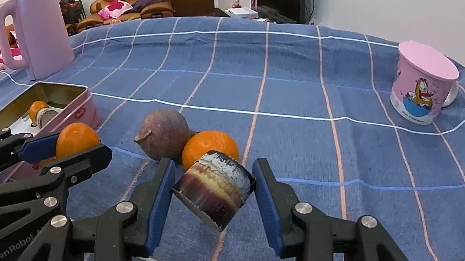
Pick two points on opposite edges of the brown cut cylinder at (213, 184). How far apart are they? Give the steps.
Actual size ≈ 3.2 cm
Edges: (190, 165), (240, 208)
Apparent size = √((240 - 190)² + (208 - 165)²) = 66 px
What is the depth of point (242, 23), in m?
0.38
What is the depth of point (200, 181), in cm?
9.9
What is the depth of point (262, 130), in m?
0.23
